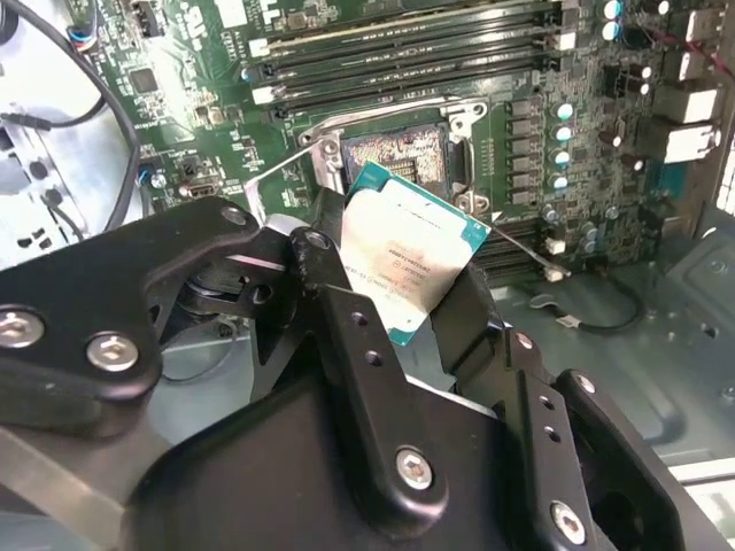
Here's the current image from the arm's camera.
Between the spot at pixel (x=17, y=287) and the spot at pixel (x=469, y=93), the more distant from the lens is the spot at pixel (x=469, y=93).
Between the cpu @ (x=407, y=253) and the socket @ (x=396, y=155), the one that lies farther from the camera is the socket.
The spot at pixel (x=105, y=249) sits 0.08 m from the camera.
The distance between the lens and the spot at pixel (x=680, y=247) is 0.27 m.
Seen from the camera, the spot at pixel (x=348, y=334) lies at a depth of 0.08 m.
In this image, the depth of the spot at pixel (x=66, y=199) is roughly 0.28 m.
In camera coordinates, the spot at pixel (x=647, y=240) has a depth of 0.30 m.
